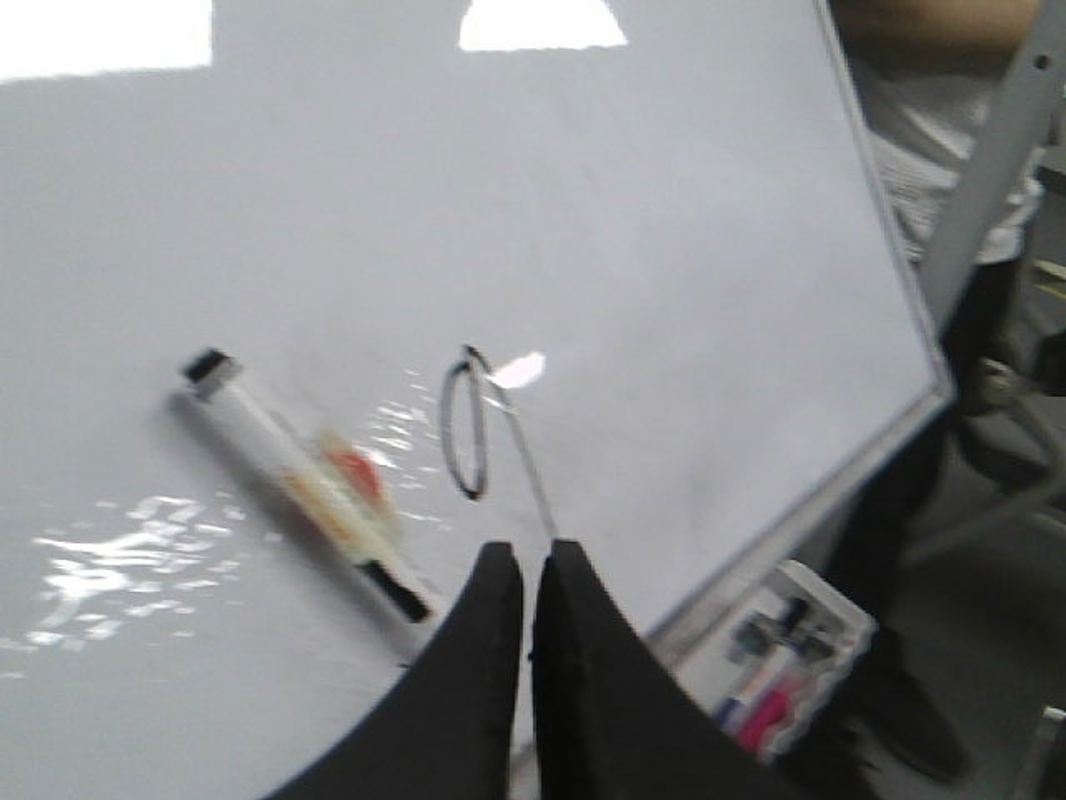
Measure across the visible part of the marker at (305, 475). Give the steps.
Physical size ≈ 13.0 cm
Opposite edges: (194, 362), (437, 609)
Size in pixels = √((437 - 194)² + (609 - 362)²) = 346 px
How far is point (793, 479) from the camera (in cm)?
49.6
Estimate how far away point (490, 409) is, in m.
0.36
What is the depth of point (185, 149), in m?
0.29
